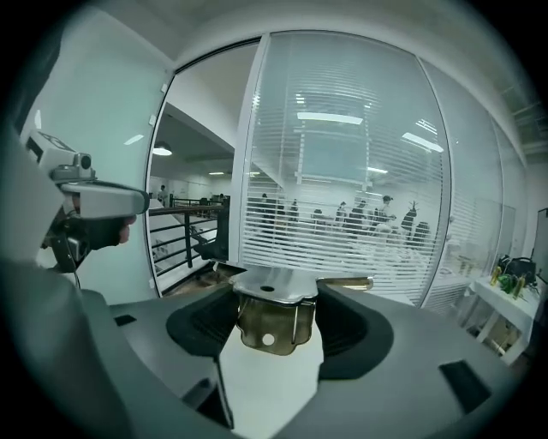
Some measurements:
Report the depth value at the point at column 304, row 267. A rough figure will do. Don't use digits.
five hundred fifty-nine millimetres
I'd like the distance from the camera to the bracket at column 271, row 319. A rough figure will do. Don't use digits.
fifty-eight millimetres
